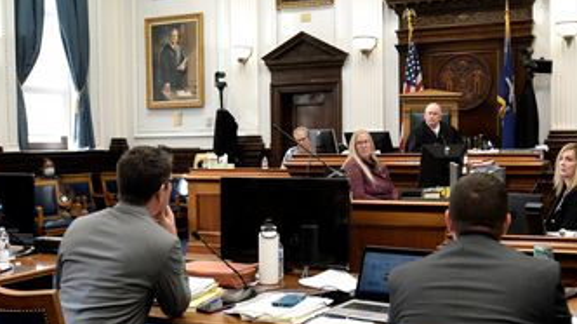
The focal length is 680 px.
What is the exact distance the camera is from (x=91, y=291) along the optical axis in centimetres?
249

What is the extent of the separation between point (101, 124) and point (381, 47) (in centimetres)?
493

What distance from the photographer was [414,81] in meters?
9.03

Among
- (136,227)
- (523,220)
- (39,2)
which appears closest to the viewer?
(136,227)

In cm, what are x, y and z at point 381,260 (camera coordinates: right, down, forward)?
(39, 41, 278)

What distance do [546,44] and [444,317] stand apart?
7.85m

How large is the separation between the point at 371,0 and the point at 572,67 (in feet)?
9.61

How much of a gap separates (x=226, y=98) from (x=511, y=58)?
448cm

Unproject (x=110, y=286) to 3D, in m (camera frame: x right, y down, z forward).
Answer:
(-0.63, 0.45, 2.48)

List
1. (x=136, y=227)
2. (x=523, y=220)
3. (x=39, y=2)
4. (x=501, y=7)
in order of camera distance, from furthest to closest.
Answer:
1. (x=39, y=2)
2. (x=501, y=7)
3. (x=523, y=220)
4. (x=136, y=227)

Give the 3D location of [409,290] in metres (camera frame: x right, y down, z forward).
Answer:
(0.34, 0.35, 1.85)

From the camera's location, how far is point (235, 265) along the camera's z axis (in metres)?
3.46

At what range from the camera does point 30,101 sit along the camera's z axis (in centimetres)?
1074

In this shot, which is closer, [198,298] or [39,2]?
[198,298]

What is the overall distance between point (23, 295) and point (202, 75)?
923 centimetres

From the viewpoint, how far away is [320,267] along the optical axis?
327 cm

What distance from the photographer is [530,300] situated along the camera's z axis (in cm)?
175

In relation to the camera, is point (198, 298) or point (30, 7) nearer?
point (198, 298)

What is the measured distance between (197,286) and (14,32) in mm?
8304

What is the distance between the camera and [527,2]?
8.80 meters

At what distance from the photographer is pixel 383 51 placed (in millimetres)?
9722

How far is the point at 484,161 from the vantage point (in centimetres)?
640

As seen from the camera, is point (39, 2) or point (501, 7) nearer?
point (501, 7)
